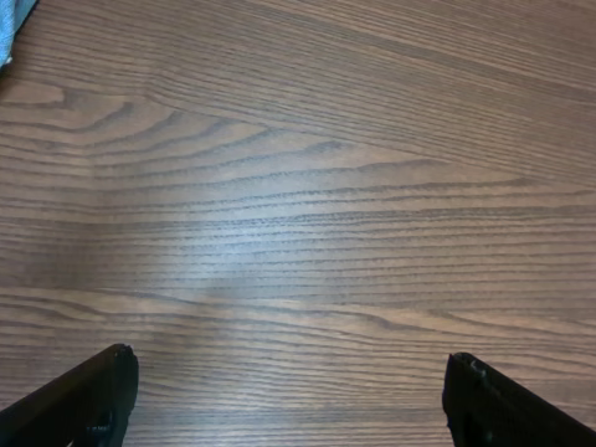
Estimate the distance from the camera to the spot at (419, 81). Reply in plain English. The spot at (419, 81) has a depth from the camera of 33.0 cm.
Find how much deeper the spot at (466, 246) is than the spot at (153, 236) in this image. Reply in plain English. The range offset of the spot at (466, 246) beyond the spot at (153, 236) is 7.4 cm.
What's the as-the-crow-flies distance from the spot at (306, 123) to the spot at (265, 316)? Reply in plain English. As the crow flies, the spot at (306, 123) to the spot at (265, 316) is 14.1 cm.
how far away is the spot at (306, 123) from the camera in this shot
Reply in plain English. Seen from the camera, the spot at (306, 123) lies at a depth of 29.6 cm.
